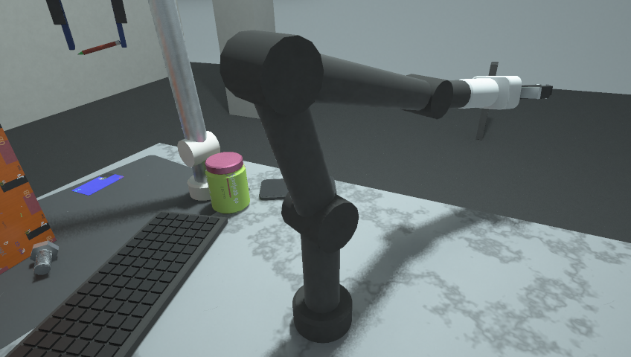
Query: Identify the one closer to the camera: the bolt near column 43, row 256 or the card near column 97, row 184. Answer in a sentence.
Result: Of the two, the bolt near column 43, row 256 and the card near column 97, row 184, the one nearest the camera is the bolt.
Query: Identify the one closer to the camera: the jar near column 227, row 182 or the keyboard near column 126, row 291. Answer in a sentence.
Result: Of the two, the jar near column 227, row 182 and the keyboard near column 126, row 291, the one nearest the camera is the keyboard.
Query: Identify the one closer to the camera: the surface at column 173, row 65 or the surface at column 94, row 295. Answer in a sentence.
Result: Of the two, the surface at column 173, row 65 and the surface at column 94, row 295, the one nearest the camera is the surface at column 94, row 295.
